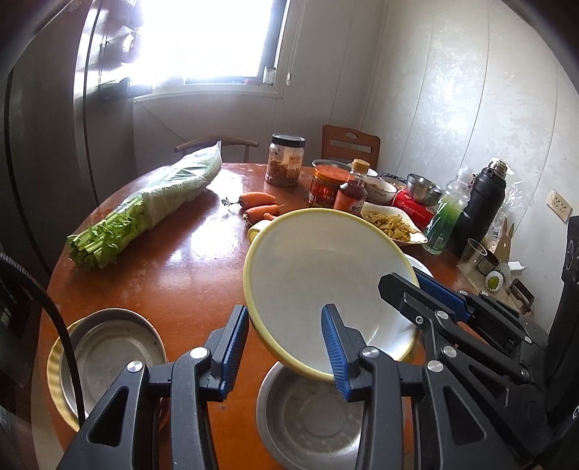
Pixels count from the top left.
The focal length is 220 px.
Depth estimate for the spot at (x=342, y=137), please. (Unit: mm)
1199 mm
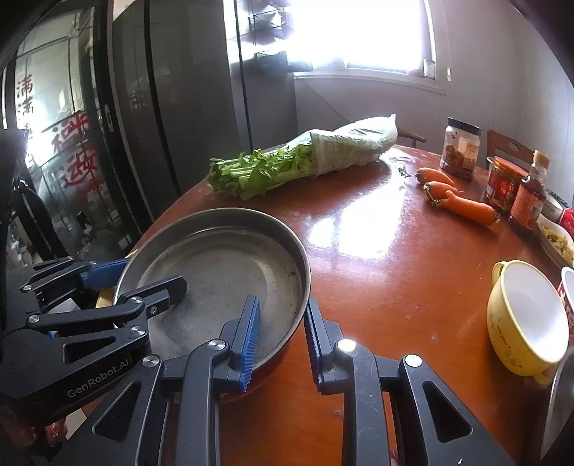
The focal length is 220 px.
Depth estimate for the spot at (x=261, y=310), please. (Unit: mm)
136 mm
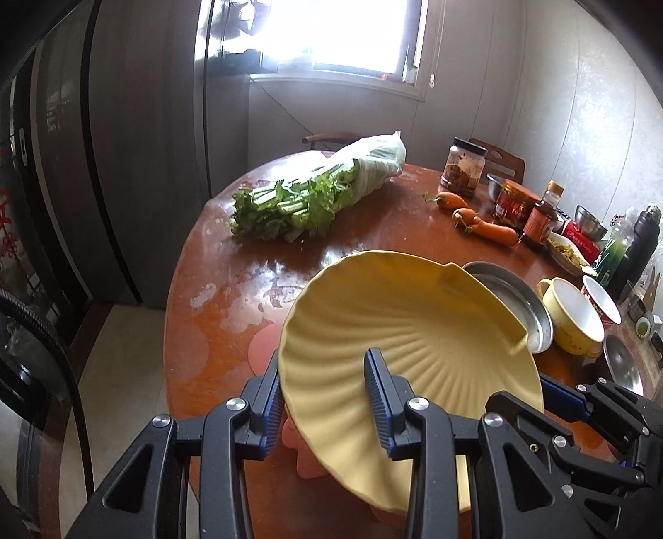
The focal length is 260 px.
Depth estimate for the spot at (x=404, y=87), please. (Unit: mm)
976 mm
